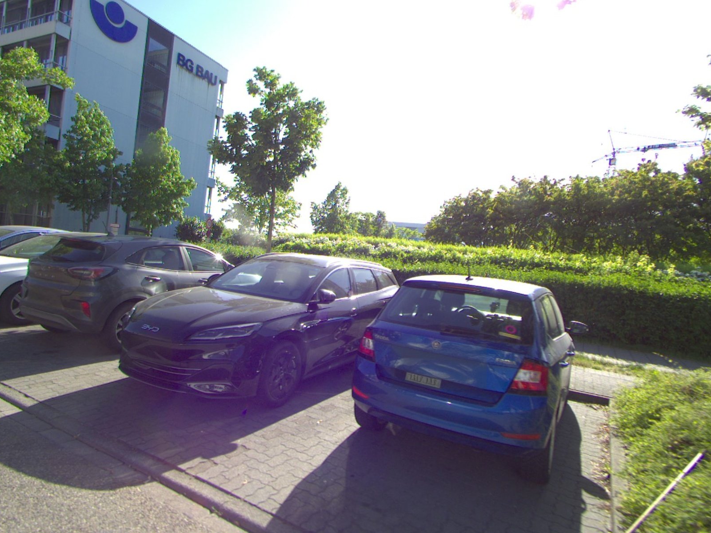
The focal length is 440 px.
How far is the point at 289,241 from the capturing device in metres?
21.8

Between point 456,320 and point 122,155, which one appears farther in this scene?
point 122,155

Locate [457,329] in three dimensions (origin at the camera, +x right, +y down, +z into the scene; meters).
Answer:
(0.76, 0.45, 3.31)

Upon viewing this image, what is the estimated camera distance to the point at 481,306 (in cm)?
338

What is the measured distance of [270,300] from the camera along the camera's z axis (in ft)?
15.4

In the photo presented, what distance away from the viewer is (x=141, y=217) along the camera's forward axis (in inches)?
1277

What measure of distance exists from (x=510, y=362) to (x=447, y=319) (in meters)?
0.58

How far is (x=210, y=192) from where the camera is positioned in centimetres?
4574

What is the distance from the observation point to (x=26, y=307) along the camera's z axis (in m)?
5.65

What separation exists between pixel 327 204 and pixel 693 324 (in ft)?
91.0

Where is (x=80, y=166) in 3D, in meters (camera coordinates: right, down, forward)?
(-17.45, -6.10, 27.34)

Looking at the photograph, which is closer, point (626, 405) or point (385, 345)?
point (385, 345)

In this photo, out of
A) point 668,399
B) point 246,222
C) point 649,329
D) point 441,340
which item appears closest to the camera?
point 441,340

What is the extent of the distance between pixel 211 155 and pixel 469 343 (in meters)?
8.95

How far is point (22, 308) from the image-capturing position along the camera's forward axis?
567cm

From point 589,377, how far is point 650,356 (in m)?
4.00

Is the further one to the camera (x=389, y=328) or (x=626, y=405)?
(x=626, y=405)

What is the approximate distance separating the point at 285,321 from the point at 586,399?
4191 millimetres

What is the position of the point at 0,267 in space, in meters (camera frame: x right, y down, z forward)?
(-5.37, 0.02, 6.43)

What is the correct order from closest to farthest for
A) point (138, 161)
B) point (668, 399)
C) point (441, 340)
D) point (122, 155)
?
point (441, 340), point (668, 399), point (138, 161), point (122, 155)

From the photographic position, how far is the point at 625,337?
1092cm

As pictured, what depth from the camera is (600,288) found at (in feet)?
36.5

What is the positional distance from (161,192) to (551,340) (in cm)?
3517
